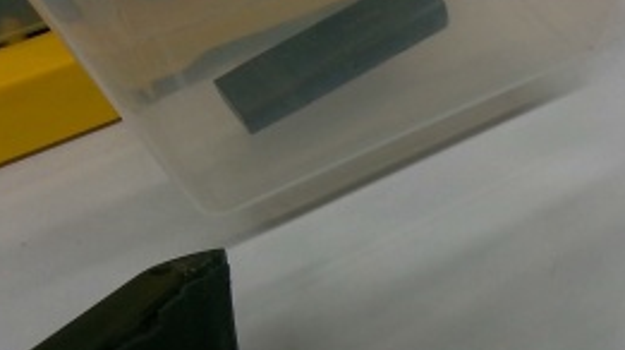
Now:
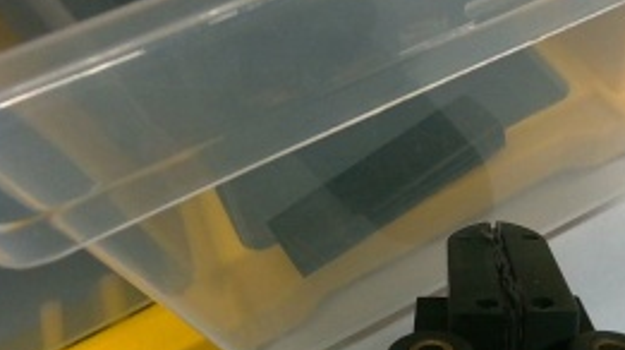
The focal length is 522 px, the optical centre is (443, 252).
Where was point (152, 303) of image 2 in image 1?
[45, 29]
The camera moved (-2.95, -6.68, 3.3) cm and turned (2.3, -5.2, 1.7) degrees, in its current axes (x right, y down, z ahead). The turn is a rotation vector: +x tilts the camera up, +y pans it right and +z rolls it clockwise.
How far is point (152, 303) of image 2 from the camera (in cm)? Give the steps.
Same point in image 1: (45, 29)
Lens distortion: small
With the camera's turn undone = (45, 29) rotated by (-2.3, 5.2, -1.7) degrees = (115, 76)
Disparity in y = 76 − 303 = -227 px
Pixels from centre = 76 − 252 = -176 px
Depth = (focal length × move down − pixels from centre × move ahead) ÷ disparity = (522 × (-6.68) − (-176) × 3.3) ÷ (-227) = (-3486.96 − (-580.8)) ÷ (-227) = -2906.16 ÷ (-227) = 12.8 cm
